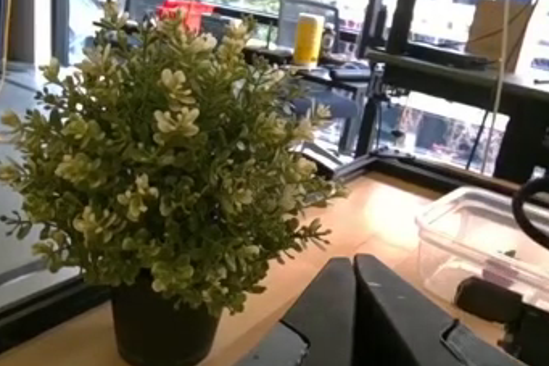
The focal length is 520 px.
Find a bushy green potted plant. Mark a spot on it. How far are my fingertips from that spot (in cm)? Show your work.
Where the fingertips would meet: at (351, 282), depth ≈ 11.0 cm
Bushy green potted plant: at (161, 186), depth ≈ 24.8 cm
Ahead = object depth - fingertip depth = 24.8 - 11.0 = 13.8 cm
Right of the fingertips ≈ -7.7 cm
Down from the fingertips ≈ -2.1 cm
Straight-line distance = √(ahead² + right² + down²) = √(13.8² + (-7.7)² + (-2.1)²) = 15.9 cm
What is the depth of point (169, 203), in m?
0.247
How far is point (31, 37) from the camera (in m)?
4.179
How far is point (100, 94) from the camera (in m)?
0.252
